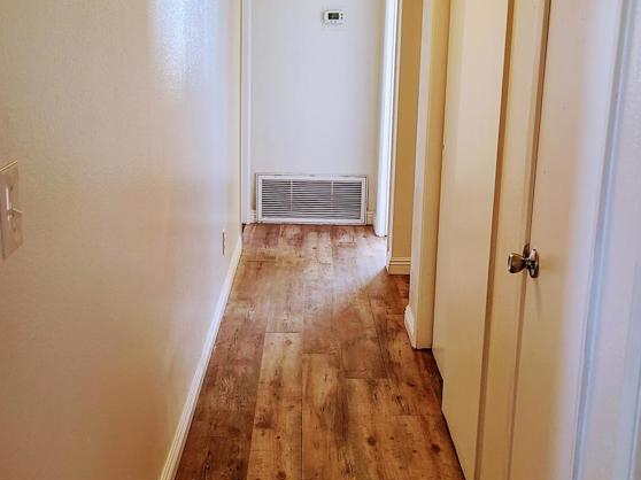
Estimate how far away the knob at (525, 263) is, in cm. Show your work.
Edges: (529, 244), (529, 278)
Physical size ≈ 7.5 cm
Size in pixels = 278 - 244 = 34 px
Focal length ≈ 880 px
Distance = focal length × physical size / size in pixels = 880 × 7.5 / 34 = 194.1 cm
